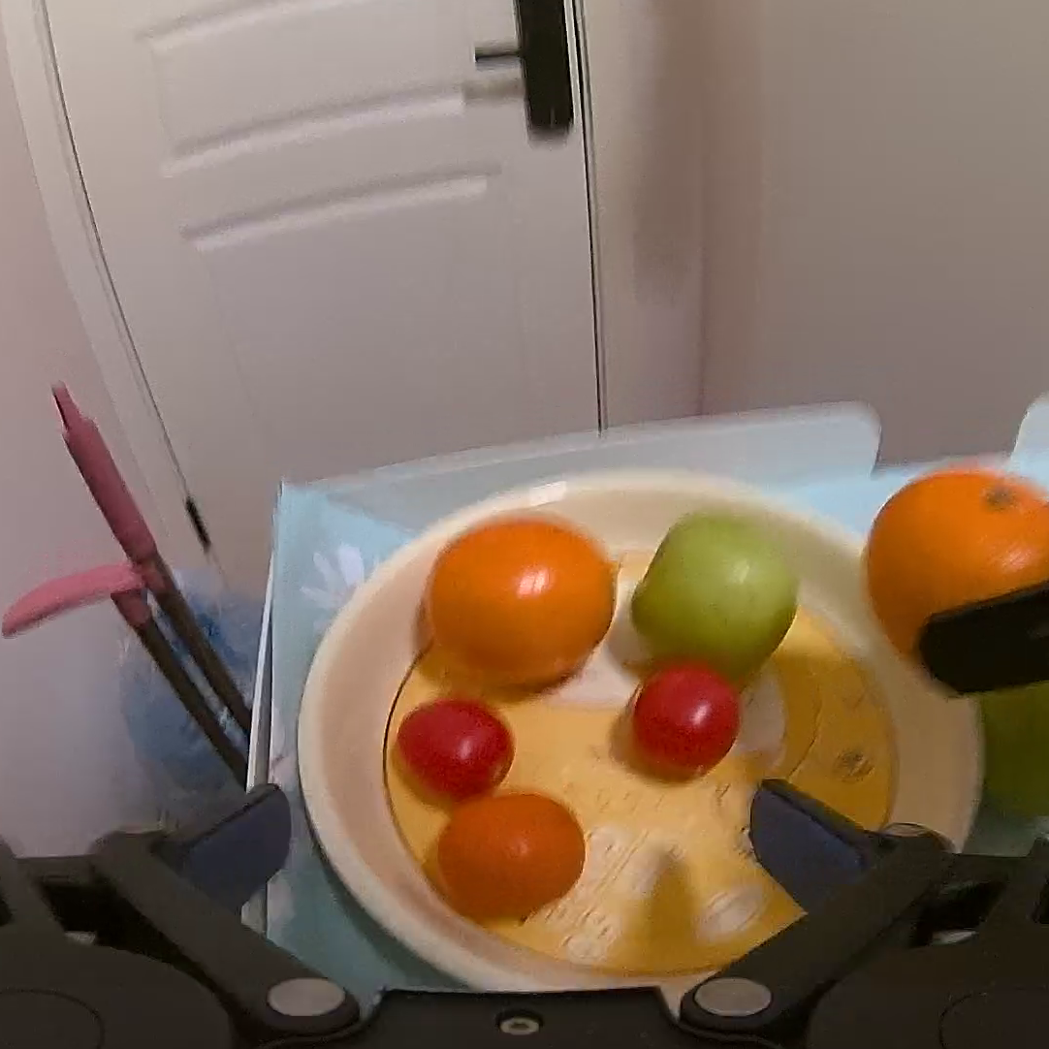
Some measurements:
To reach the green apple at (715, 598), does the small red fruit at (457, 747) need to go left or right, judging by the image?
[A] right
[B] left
[A]
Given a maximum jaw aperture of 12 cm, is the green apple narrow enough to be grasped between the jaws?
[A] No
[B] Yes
[B]
